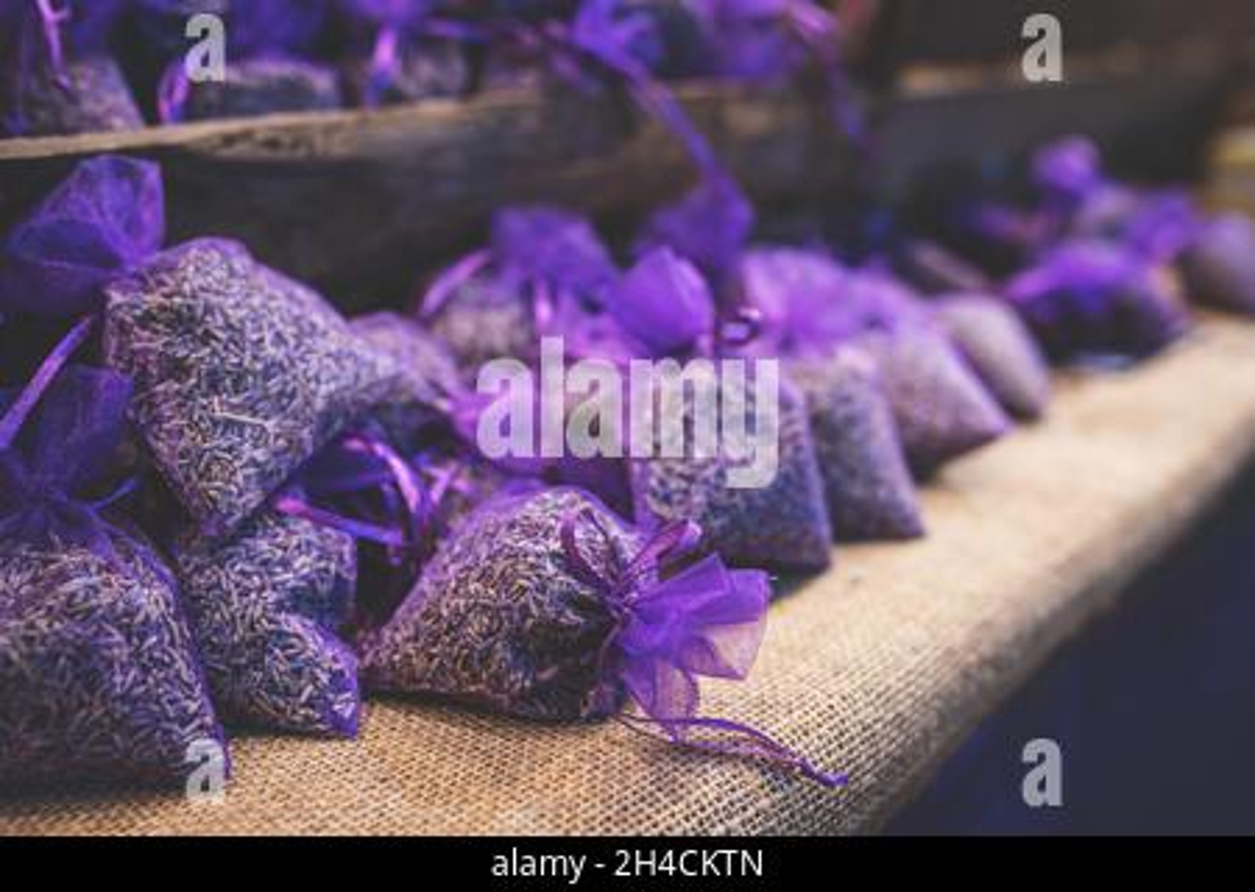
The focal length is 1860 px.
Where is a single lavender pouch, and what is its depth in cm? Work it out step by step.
Pixel: (581, 623)
Endpoints: (408, 600), (843, 779)
Apparent span = sqrt((843 - 408)**2 + (779 - 600)**2) = 470 px
True span ~ 14.0 cm
Depth = focal length * true span / apparent span = 1860 * 14.0 / 470 = 55.4 cm
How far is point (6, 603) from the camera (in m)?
0.51
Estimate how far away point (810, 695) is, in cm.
58.8
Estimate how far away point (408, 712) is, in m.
0.57
